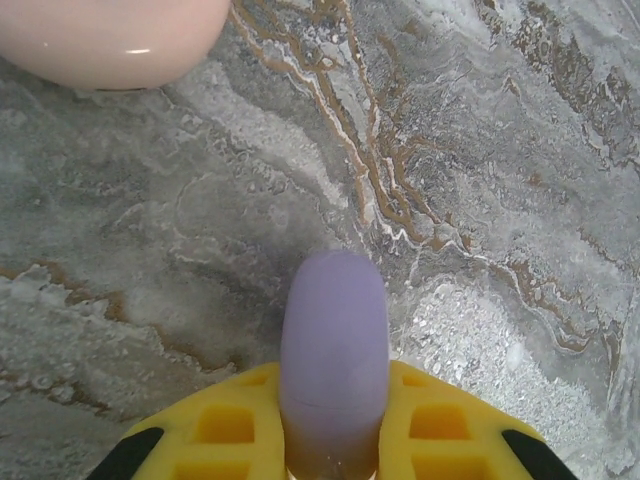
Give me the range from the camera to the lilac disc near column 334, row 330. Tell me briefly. Depth: 66 millimeters.
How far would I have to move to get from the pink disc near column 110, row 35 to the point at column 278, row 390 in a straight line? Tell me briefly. About 68 millimeters.
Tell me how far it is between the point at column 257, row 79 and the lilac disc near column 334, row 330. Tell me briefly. Around 66 millimeters, point to point.
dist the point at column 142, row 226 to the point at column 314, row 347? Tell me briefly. They're about 48 millimeters apart.
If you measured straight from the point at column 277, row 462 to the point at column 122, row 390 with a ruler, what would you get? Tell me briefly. It's about 49 millimeters.
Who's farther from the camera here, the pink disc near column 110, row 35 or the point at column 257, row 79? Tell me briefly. The point at column 257, row 79, I'd say.
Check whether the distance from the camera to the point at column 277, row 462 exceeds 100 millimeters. nope
